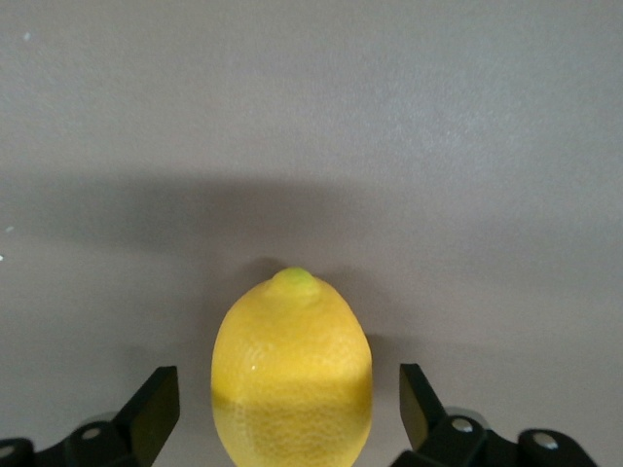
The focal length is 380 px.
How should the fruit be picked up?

Gently, around its middle, without squeezing hard

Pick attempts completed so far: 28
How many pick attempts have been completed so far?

So far, 28 pick attempts have been completed.

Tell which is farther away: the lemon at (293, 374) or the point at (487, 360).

the point at (487, 360)

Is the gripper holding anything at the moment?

No, its black fingers are open and don't appear to be gripping anything.

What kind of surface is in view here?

A plain, smooth grey surface

